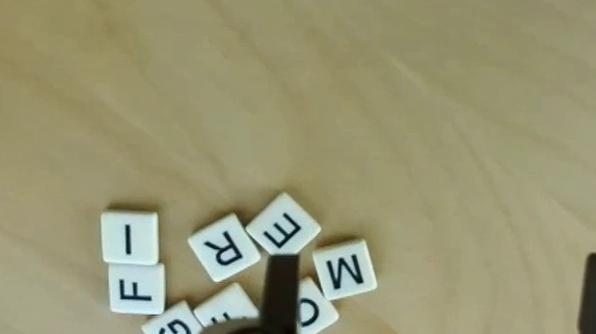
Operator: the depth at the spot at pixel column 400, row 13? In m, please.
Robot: 0.223 m
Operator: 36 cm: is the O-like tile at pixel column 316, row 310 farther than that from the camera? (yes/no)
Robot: no
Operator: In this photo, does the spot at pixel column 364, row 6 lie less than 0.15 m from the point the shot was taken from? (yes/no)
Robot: no
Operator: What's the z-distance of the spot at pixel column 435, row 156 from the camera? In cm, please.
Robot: 23.3 cm
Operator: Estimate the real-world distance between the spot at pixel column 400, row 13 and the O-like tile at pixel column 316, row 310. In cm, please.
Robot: 10.5 cm
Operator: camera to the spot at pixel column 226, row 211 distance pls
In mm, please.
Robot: 241 mm
